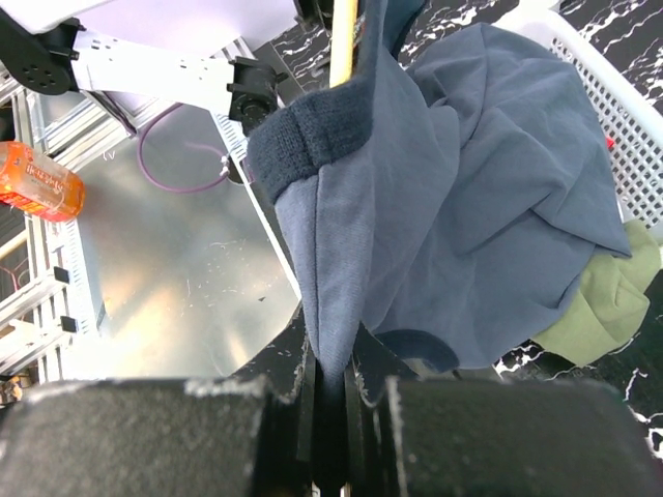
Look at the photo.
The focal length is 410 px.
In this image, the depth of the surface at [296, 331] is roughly 10.4 centimetres.
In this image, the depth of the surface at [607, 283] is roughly 34.4 centimetres.
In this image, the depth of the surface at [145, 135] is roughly 82.3 centimetres.
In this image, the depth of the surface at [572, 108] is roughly 38.7 centimetres.
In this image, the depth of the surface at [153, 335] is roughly 63.0 centimetres.
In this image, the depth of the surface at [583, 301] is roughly 34.4 centimetres.
